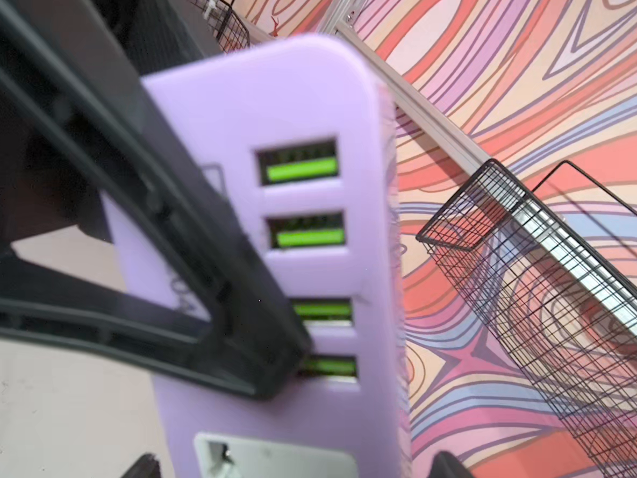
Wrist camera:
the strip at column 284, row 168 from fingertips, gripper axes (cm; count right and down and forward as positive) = -0.2, -7.5, -0.5
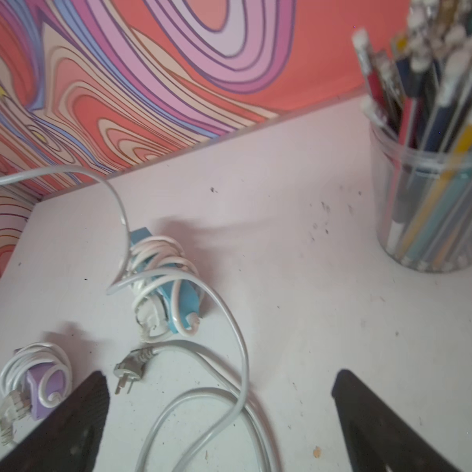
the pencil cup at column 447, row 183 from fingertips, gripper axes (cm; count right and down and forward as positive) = 12.9, -4.5, 8.5
